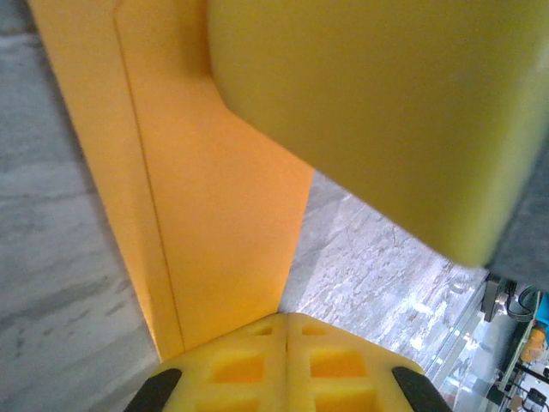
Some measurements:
Checking: how far is the spot at (191, 143) from my camera right now? No need to be exact. approximately 6 cm
Based on this photo, what's the distance between the spot at (196, 305) and the spot at (518, 79)? No need to be exact. approximately 6 cm
depth of the spot at (330, 22)
No need to be exact. approximately 3 cm
Is the spot at (196, 305) at less than 10 cm from the camera? yes
What distance is the spot at (194, 252) from the camera at? No need to be exact. approximately 6 cm
